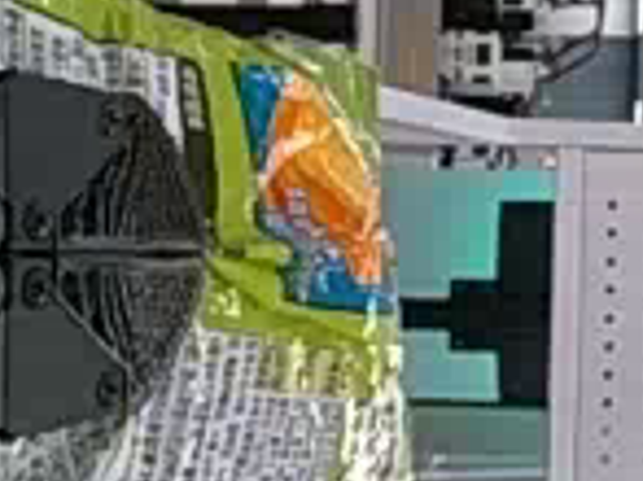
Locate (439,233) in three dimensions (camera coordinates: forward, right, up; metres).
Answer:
(2.354, 0.298, 0.016)

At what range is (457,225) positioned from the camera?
7.817ft

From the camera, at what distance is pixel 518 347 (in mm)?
1443

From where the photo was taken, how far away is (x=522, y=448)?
7.062 ft

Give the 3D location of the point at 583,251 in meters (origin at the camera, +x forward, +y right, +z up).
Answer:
(0.517, 0.147, -0.006)

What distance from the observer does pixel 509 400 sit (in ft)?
5.076

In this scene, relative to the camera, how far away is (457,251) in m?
2.298

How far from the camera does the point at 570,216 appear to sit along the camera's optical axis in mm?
517

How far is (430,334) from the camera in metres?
2.218

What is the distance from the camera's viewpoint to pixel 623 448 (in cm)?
51.2

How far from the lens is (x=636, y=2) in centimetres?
756.1

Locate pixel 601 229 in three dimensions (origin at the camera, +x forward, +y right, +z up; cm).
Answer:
(51.5, 15.7, 0.6)
